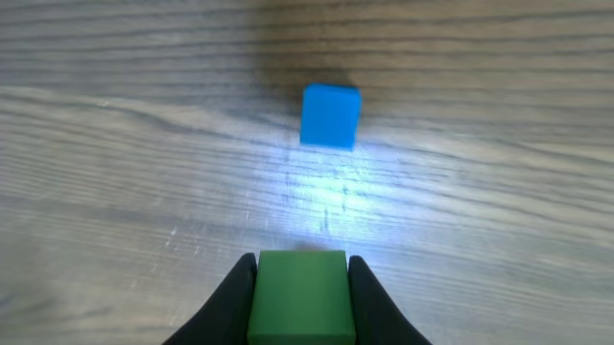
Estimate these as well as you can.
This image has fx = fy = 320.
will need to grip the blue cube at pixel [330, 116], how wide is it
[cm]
2.7 cm
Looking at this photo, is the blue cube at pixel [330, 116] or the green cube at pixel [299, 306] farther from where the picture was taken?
the blue cube
